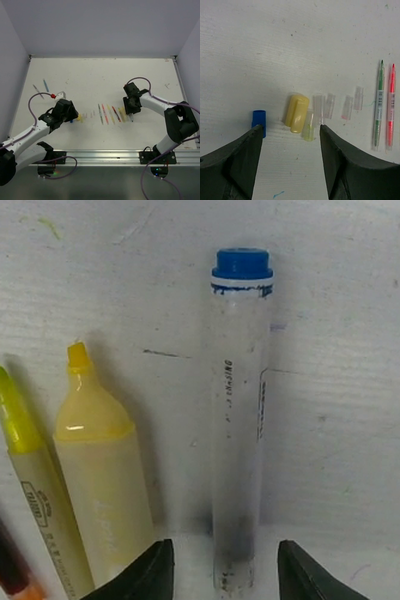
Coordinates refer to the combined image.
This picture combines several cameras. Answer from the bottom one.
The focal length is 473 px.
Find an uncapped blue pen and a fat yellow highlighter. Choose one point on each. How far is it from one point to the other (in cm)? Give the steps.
Uncapped blue pen: pixel (237, 441), depth: about 13.1 cm
Fat yellow highlighter: pixel (106, 489), depth: about 13.8 cm
Offset in the image plane: about 4.1 cm
Depth offset = 13.8 - 13.1 = 0.7 cm
Total distance = sqrt(offset in the image plane^2 + depth offset^2) = sqrt(4.1^2 + 0.7^2) = 4.2 cm
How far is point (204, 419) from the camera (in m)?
0.142
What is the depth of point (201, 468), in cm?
15.0
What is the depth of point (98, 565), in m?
0.154
